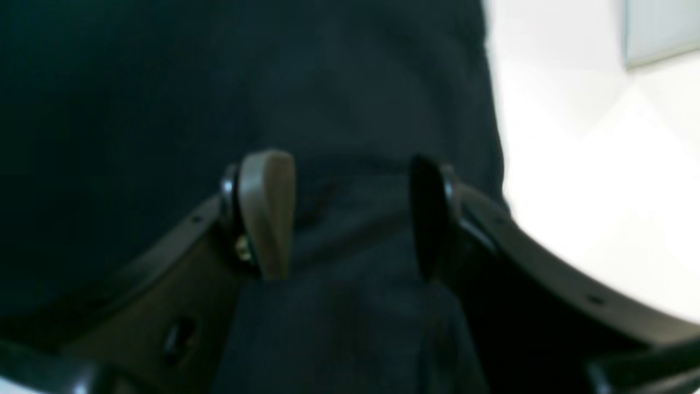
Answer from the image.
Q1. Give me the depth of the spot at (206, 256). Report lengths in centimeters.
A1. About 7.6 cm.

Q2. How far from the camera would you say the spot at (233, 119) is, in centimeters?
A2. Roughly 17.9 cm.

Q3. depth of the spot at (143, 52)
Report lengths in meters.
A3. 0.166 m.

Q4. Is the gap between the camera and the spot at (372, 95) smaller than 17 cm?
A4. no

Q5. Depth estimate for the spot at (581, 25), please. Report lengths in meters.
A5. Roughly 0.284 m from the viewpoint.

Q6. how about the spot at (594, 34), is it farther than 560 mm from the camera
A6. no

